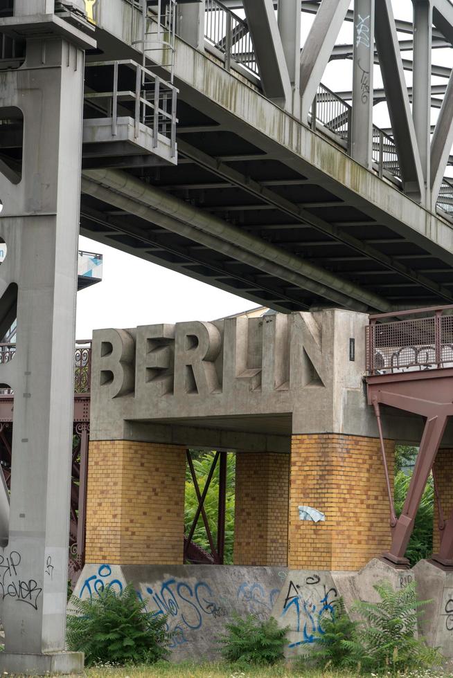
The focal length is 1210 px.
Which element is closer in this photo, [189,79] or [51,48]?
[51,48]

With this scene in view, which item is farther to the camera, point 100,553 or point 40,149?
point 100,553

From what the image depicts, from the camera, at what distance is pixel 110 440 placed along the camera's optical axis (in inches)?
1019

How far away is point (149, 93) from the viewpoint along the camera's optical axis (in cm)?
2083

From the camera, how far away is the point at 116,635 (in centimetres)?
2323

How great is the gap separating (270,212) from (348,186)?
3.47m

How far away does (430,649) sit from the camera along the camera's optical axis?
21234mm

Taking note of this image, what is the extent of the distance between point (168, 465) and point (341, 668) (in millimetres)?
7125

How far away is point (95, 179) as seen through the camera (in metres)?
25.2

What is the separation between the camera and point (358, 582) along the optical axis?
22500mm

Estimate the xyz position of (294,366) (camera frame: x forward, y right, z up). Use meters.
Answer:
(23.44, 1.31, -0.53)

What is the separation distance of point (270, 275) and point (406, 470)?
27299 mm

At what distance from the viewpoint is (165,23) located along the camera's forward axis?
2027 cm

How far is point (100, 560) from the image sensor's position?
2539 cm

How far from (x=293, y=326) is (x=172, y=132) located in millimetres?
6490

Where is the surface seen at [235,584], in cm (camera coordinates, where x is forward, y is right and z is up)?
(2767, 21, -565)

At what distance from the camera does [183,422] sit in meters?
26.4

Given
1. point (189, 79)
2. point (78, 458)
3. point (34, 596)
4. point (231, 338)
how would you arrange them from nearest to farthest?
point (34, 596)
point (189, 79)
point (231, 338)
point (78, 458)

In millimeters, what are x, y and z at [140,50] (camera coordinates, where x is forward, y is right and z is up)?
(19156, -1359, 4595)

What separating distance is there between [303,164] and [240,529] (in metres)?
10.1

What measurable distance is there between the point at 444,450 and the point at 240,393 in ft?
18.1

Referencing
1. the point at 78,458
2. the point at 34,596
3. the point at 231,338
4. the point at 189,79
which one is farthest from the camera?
the point at 78,458

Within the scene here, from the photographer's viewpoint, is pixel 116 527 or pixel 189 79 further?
pixel 116 527
